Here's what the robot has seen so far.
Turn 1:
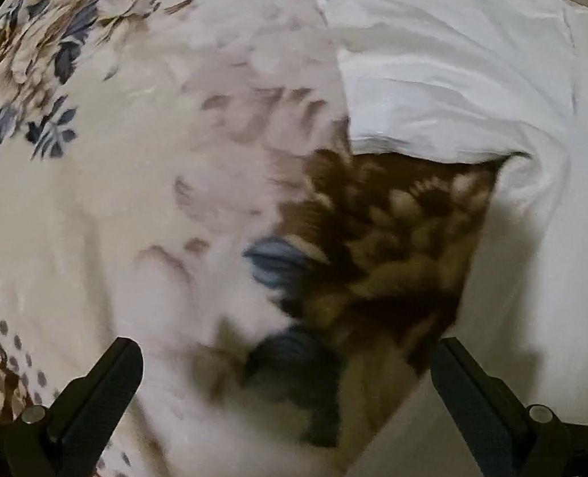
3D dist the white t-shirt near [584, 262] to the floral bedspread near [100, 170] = 0.286 metres.
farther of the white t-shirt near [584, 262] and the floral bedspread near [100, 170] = The floral bedspread.
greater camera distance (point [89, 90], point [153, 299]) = Point [89, 90].
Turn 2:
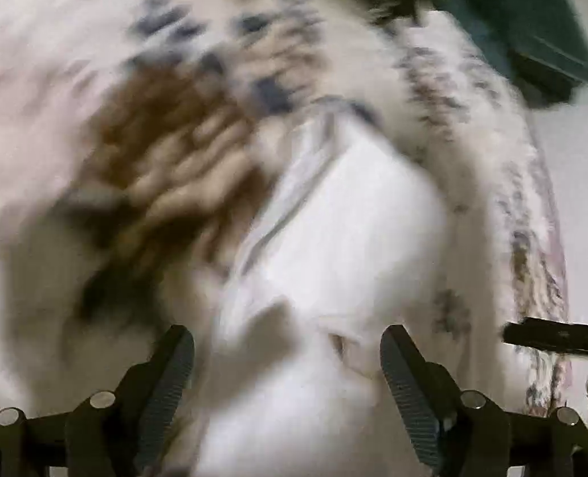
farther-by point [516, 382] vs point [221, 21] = 0.187 metres.
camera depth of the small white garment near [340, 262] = 0.287 metres.
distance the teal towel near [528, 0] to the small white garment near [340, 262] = 0.976 metres.
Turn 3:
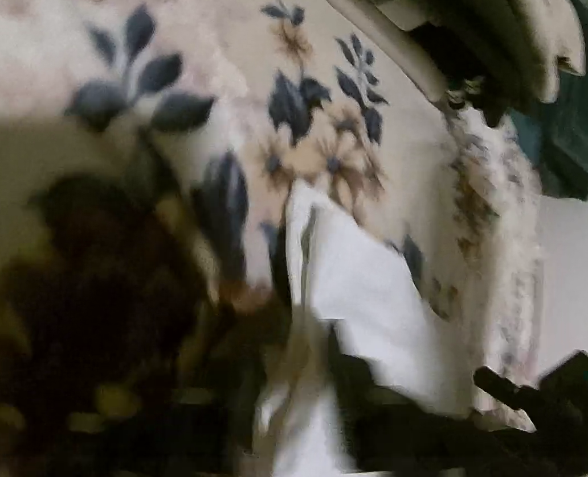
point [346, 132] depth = 0.229 metres.
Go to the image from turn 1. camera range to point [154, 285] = 0.171 metres.
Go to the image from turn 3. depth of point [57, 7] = 0.100 metres.
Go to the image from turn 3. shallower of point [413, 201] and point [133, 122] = Point [133, 122].
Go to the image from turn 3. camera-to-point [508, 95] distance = 0.282 metres.
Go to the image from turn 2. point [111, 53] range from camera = 0.208 metres.
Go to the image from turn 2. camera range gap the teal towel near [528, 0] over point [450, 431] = 0.557 metres.
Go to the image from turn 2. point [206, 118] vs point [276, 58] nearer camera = Point [206, 118].
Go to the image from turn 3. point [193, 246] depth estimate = 0.146 metres.
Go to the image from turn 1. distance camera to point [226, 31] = 0.204 metres.
